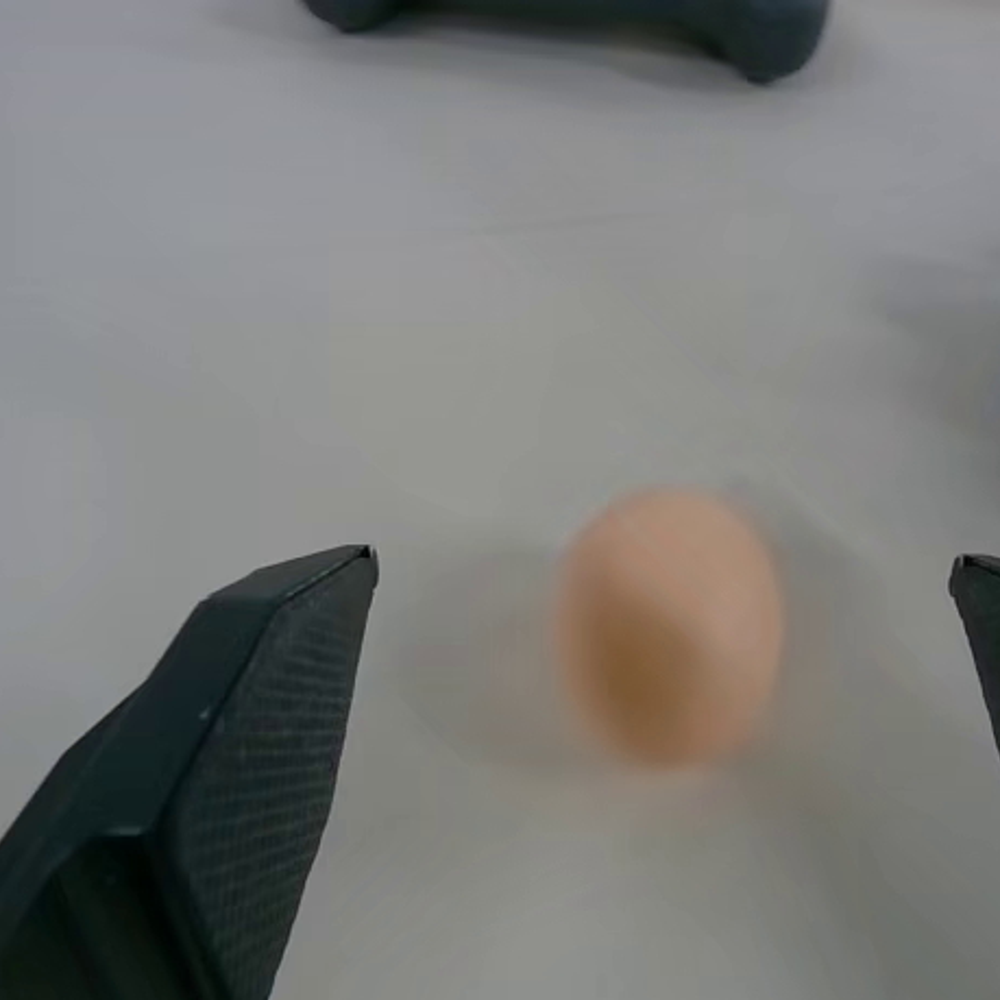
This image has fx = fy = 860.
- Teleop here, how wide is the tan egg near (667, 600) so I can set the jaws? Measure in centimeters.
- It's about 3.7 centimeters across.
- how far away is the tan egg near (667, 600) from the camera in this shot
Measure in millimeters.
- Close to 130 millimeters.
